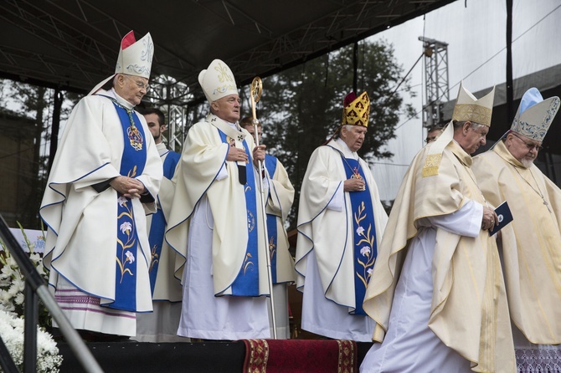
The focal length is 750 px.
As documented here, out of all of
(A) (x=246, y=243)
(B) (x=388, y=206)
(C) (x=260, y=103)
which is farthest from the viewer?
(C) (x=260, y=103)

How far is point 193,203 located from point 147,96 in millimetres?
5690

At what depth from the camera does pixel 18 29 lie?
9.90m

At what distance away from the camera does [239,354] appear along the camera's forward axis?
4586mm

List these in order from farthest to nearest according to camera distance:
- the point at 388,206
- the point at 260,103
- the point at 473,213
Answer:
the point at 260,103 → the point at 388,206 → the point at 473,213

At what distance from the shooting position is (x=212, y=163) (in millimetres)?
5547

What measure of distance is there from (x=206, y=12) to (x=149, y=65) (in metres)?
4.23

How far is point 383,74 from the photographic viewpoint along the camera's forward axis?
9266 mm

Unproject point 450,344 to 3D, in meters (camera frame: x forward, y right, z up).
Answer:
(4.12, 0.93, -0.86)

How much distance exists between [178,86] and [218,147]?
5555 millimetres

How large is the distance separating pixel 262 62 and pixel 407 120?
221 cm

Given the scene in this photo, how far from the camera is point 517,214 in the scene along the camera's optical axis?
5328mm

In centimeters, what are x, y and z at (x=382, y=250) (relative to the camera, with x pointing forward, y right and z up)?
(465, 63, -39)

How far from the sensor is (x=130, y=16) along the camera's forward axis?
9375 mm

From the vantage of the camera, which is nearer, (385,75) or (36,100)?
(385,75)

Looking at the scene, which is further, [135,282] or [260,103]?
[260,103]

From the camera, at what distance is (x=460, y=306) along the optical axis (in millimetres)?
4242

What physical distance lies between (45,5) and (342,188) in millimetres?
5355

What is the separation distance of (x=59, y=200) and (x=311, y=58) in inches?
233

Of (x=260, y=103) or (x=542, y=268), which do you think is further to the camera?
(x=260, y=103)

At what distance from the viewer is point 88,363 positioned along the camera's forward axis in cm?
205

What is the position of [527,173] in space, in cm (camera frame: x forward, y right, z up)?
(559, 183, 10)

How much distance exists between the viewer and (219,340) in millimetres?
5371
